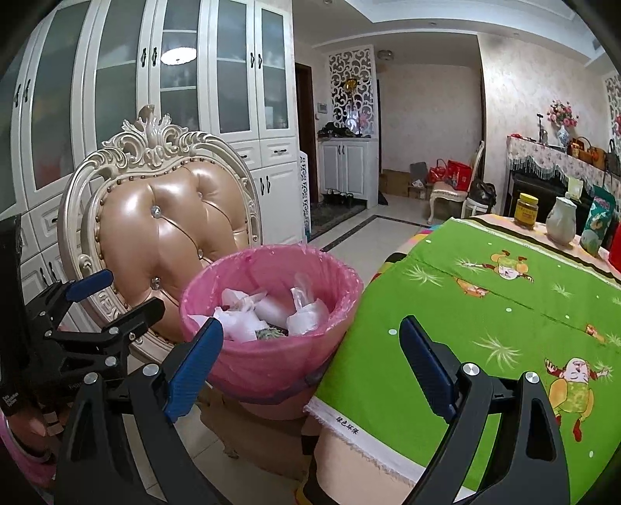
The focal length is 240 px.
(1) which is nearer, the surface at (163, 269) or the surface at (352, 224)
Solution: surface at (163, 269)
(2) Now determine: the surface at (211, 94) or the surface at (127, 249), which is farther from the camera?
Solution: surface at (211, 94)
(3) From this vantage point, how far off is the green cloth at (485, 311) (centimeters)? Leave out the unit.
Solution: 28.5
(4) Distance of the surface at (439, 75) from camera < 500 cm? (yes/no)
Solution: yes
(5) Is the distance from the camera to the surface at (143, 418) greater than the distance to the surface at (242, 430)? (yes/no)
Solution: no
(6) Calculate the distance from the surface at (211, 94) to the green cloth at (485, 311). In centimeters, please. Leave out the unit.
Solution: 161.1
